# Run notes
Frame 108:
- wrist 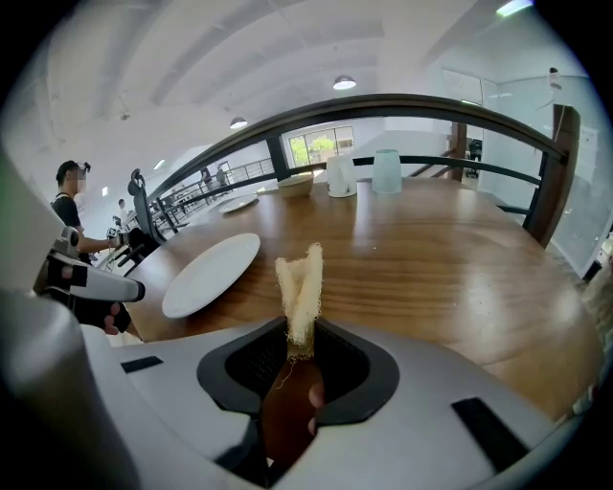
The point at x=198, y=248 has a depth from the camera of 289 mm.
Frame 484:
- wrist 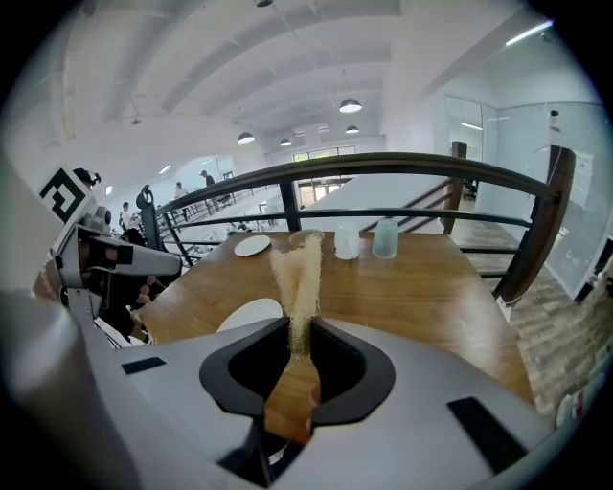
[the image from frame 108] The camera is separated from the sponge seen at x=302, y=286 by 116 mm.
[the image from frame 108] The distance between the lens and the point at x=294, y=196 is 376 mm.
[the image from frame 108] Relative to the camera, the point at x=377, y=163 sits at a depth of 298 mm.
